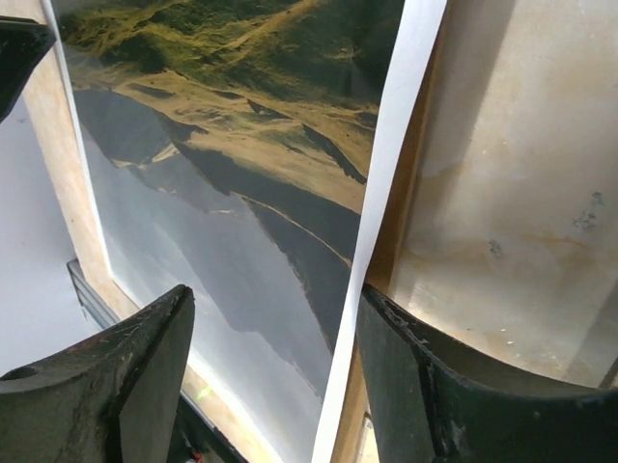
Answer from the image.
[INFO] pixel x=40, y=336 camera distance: 23.7 in
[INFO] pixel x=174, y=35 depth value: 7.3 in
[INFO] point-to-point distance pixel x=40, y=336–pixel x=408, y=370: 26.8 in
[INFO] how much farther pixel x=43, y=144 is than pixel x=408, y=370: 13.7 in
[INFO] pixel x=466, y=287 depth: 5.2 in
